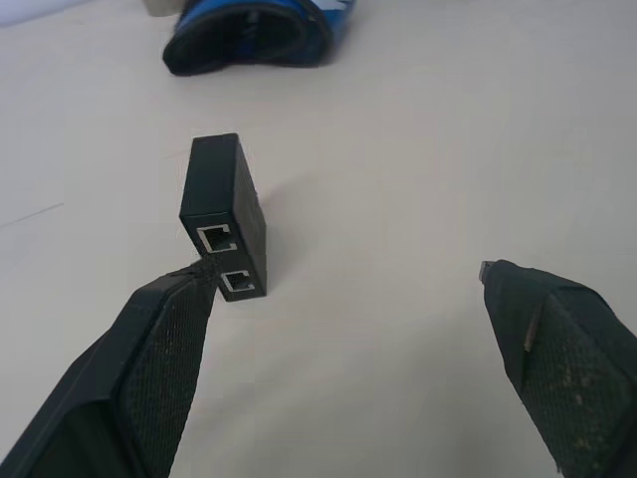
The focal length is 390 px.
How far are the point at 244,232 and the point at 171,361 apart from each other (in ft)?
0.262

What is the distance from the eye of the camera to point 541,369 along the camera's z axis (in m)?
0.073

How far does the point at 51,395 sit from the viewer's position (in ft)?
0.187

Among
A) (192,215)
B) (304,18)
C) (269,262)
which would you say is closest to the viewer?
(192,215)

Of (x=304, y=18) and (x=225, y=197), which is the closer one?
(x=225, y=197)

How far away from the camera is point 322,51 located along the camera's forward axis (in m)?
0.291

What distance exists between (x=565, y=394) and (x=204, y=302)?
7.4 cm

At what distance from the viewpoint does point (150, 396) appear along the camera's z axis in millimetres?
63

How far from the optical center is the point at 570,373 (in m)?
0.065

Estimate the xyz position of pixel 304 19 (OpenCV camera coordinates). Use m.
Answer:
(-0.010, -0.154, 0.271)

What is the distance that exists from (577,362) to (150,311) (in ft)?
0.238

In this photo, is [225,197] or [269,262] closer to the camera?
[225,197]

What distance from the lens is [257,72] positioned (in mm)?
298

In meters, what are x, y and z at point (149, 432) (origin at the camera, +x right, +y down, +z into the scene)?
(-0.027, 0.031, 0.062)

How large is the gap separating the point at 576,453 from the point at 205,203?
0.397 ft

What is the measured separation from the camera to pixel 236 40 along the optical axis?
0.992ft

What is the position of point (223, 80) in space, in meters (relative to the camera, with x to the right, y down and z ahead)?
(-0.072, -0.123, 0.299)

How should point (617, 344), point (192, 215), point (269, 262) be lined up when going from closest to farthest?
1. point (617, 344)
2. point (192, 215)
3. point (269, 262)

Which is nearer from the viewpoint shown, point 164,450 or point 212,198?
point 164,450

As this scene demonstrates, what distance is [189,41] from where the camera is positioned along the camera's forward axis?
294 millimetres

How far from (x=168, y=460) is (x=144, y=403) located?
0.055ft

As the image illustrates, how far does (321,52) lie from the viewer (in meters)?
0.291

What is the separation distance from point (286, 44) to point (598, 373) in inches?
11.26
